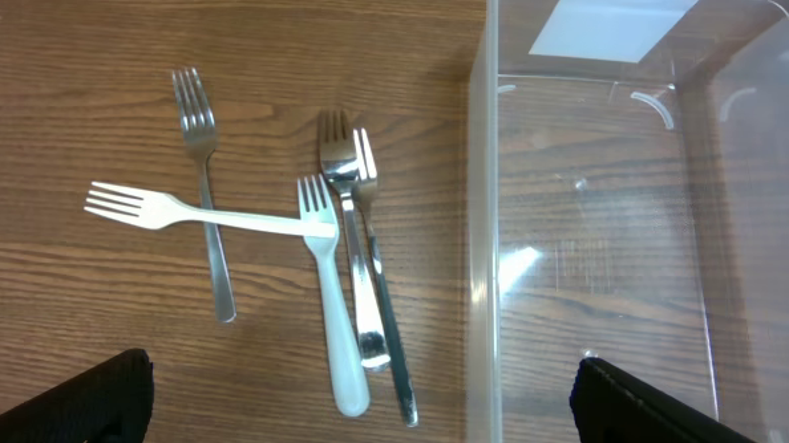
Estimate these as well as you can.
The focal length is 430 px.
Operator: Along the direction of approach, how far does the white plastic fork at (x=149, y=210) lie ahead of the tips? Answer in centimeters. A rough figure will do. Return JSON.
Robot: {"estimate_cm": 21}
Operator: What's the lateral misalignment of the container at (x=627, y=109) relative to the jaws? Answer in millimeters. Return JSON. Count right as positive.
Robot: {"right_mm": 202}
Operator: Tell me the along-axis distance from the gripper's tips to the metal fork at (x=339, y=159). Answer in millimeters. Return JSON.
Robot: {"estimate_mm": 224}
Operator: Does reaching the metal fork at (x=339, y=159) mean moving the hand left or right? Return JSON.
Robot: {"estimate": "left"}
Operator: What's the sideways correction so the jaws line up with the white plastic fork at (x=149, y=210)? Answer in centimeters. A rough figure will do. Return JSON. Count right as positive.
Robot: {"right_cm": -15}
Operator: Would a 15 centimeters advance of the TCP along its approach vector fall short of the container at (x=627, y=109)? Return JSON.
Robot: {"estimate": true}
